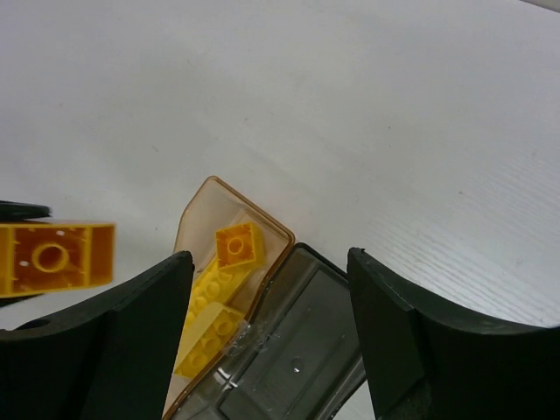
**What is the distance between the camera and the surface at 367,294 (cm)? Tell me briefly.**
The distance from the camera to the surface at 367,294 is 11.6cm.

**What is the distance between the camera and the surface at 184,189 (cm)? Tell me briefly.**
The distance from the camera to the surface at 184,189 is 32.5cm.

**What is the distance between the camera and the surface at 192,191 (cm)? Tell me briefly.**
The distance from the camera to the surface at 192,191 is 32.3cm.

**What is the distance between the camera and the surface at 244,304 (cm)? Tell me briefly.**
The distance from the camera to the surface at 244,304 is 27.3cm.

